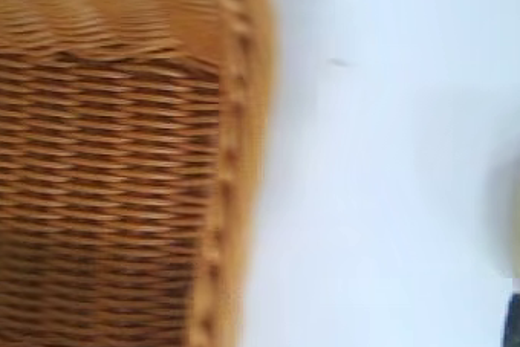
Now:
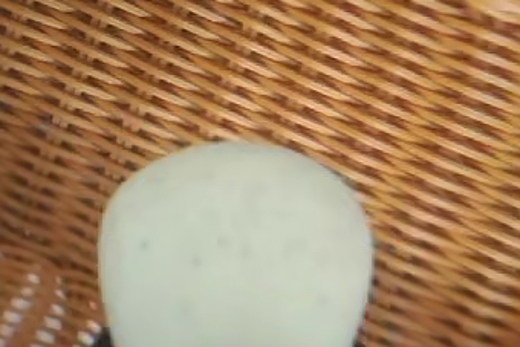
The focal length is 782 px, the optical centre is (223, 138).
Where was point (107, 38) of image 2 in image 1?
out of view
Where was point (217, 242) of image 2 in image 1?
out of view
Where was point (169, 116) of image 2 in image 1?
out of view
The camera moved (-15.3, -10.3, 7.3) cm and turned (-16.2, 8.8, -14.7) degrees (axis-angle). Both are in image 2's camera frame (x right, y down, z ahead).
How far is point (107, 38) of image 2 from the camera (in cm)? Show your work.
Same point in image 1: out of view, so can't triangulate
Estimated depth ~ 22.9 cm
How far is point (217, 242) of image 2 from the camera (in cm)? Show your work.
Same point in image 1: out of view, so can't triangulate
Estimated depth ~ 8.1 cm
